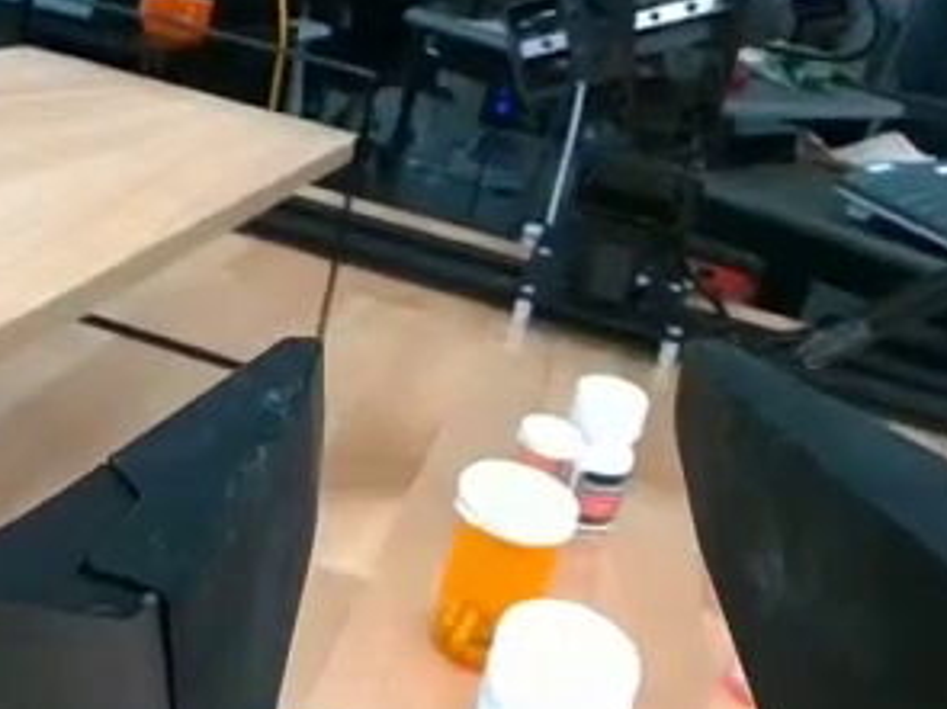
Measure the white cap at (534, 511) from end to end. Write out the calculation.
True span ≈ 4.7 cm
Edge pixels: (461, 475), (576, 532)
Apparent span = sqrt((576 - 461)^2 + (532 - 475)^2) = 128 px
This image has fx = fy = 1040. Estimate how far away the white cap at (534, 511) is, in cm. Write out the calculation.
Depth = focal length * true span / apparent span = 1040 * 4.7 / 128 = 38.2 cm
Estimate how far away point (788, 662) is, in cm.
7.9
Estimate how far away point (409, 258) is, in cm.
80.8
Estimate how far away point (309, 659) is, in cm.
37.5
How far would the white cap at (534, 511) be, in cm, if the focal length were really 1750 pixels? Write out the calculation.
Depth = focal length * true span / apparent span = 1750 * 4.7 / 128 = 64.3 cm
